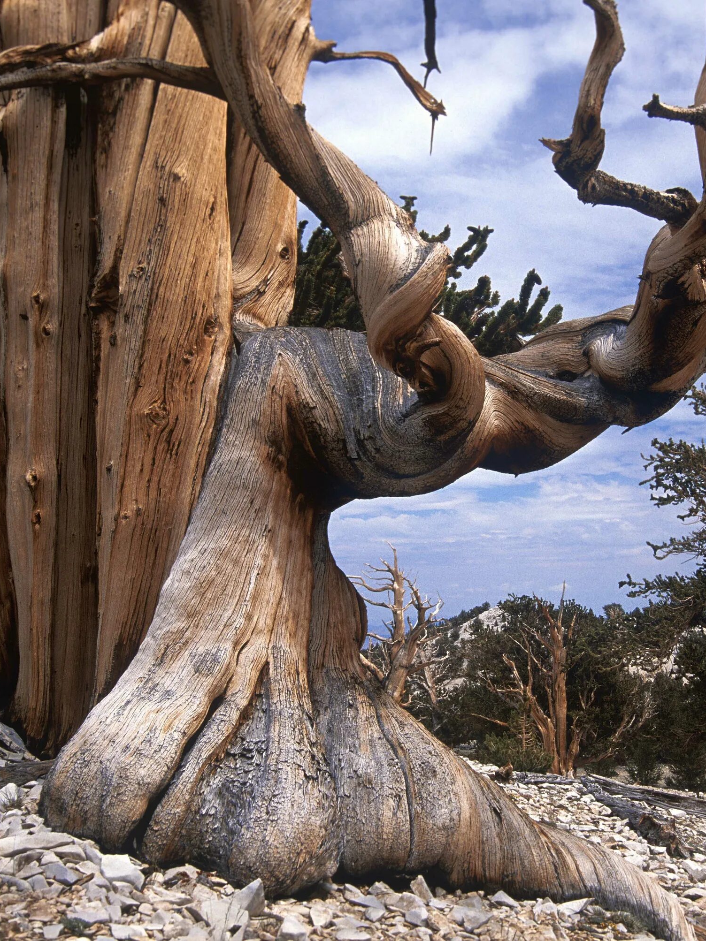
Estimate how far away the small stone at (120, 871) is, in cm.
277.7
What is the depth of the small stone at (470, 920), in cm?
317.6
